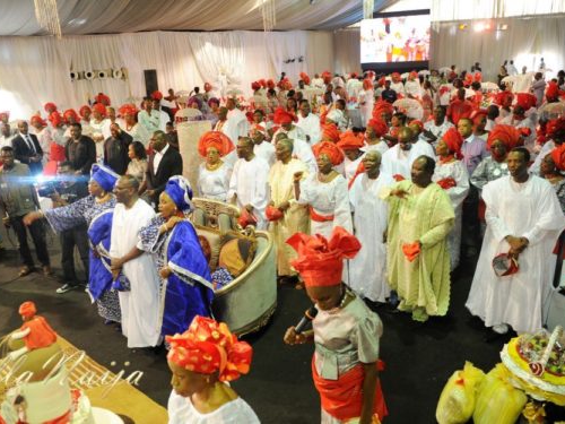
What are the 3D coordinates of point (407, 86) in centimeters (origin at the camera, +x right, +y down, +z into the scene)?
(407, -409, 1531)

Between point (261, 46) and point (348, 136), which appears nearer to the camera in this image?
point (348, 136)

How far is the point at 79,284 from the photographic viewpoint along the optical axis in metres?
5.71

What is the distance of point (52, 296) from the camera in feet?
18.0

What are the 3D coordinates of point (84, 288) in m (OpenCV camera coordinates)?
(-2.43, 0.94, 5.65)

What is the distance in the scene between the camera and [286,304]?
502cm

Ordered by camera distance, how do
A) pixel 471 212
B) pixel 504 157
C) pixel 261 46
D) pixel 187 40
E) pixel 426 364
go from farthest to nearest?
1. pixel 261 46
2. pixel 187 40
3. pixel 471 212
4. pixel 504 157
5. pixel 426 364

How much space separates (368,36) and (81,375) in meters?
22.4

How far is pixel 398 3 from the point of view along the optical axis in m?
22.7

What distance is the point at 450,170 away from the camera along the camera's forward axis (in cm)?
519

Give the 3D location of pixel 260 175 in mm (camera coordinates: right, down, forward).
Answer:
(-262, -427, 5487)

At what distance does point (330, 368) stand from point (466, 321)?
264 centimetres

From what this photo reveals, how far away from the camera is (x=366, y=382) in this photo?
7.55 feet

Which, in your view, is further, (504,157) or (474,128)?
(474,128)

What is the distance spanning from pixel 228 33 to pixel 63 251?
14.8 meters

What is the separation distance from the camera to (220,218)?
490cm

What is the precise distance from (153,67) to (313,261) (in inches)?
594

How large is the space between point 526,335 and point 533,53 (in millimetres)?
22063

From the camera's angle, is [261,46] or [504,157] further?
[261,46]

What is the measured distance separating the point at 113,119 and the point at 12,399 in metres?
8.40

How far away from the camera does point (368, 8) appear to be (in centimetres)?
1051

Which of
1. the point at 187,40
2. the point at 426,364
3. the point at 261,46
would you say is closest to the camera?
the point at 426,364

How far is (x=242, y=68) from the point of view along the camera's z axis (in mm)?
19303
